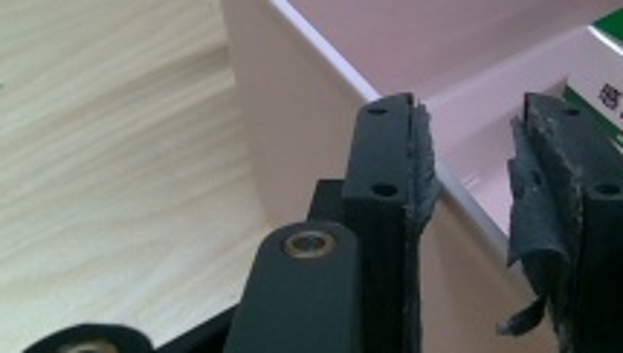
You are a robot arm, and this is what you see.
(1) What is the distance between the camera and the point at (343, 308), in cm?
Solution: Around 6.2 cm
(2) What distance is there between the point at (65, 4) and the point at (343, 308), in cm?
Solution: Around 31.8 cm
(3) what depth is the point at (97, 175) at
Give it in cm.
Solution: Around 26.9 cm
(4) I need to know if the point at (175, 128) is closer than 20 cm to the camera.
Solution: No
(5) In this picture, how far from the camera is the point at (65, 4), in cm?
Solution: Around 33.6 cm
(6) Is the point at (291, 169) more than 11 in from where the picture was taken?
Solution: No
